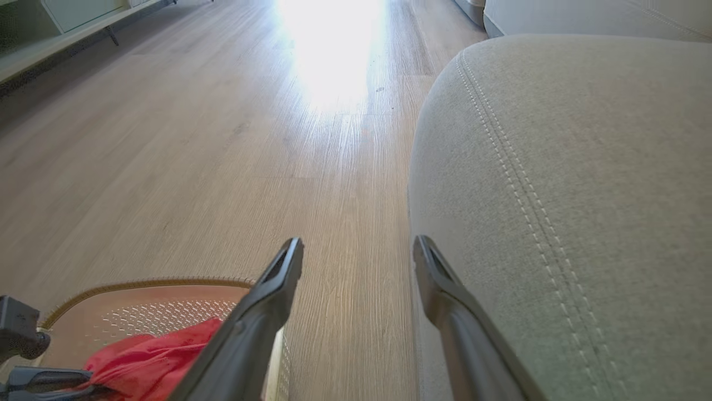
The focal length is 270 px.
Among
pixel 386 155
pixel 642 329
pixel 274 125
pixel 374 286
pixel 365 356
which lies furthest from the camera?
pixel 274 125

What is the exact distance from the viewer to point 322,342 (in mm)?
424

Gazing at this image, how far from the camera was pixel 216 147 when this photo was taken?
2.583 feet

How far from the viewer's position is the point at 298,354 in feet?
1.359

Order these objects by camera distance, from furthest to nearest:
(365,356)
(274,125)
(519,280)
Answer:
(274,125), (365,356), (519,280)

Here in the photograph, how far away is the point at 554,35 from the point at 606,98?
5.86 inches

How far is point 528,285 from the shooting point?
5.49 inches

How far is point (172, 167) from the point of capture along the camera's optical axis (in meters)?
0.736

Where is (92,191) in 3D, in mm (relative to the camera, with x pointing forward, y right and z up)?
(693, -679, 26)

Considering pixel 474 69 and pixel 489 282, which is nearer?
pixel 489 282

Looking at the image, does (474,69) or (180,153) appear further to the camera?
(180,153)

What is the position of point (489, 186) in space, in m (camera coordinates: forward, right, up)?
(0.191, 0.093, 0.010)

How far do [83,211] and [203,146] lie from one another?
32.2 cm

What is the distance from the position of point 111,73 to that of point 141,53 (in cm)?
24.1

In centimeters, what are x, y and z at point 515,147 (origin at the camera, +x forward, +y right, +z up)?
(18.8, 11.0, 3.7)

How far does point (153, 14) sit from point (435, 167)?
2.638 m

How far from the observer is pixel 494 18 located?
3.570 ft

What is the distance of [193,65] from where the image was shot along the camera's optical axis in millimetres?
1221

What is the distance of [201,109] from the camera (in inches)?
37.20

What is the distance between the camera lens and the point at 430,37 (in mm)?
1316

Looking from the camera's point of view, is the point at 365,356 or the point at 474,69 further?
the point at 365,356

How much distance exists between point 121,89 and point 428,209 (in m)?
1.382

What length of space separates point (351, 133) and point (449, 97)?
52.1cm
